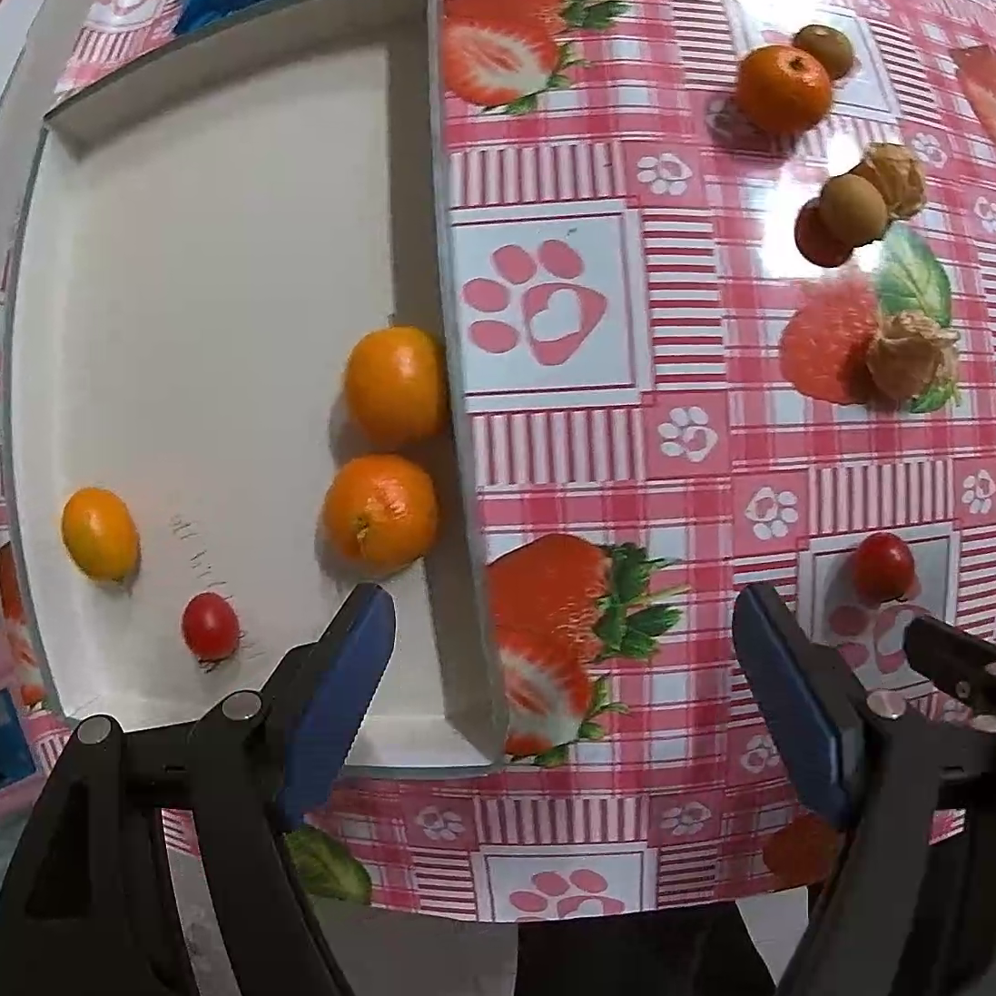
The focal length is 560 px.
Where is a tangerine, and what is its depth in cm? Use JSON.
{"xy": [381, 515], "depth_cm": 15.3}
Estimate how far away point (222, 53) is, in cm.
16.6
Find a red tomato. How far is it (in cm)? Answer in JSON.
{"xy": [210, 621], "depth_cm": 16.4}
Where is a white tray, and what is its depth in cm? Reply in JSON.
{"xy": [235, 207], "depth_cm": 18.3}
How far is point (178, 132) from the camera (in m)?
0.182
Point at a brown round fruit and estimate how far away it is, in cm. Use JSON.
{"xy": [825, 43], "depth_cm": 16.2}
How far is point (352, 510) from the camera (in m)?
0.153
